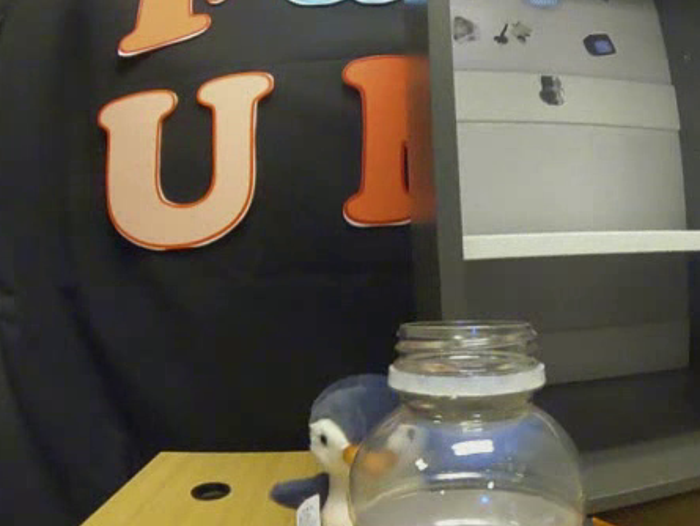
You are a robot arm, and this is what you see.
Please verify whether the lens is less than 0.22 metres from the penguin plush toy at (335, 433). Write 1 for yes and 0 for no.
0
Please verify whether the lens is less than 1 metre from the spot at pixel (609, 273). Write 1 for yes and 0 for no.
1
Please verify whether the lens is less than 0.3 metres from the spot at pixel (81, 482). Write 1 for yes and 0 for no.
0
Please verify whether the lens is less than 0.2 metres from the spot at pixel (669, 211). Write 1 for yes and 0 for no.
0
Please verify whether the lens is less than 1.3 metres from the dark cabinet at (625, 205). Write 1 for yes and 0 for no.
1
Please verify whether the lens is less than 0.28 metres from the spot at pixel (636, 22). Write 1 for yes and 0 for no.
0
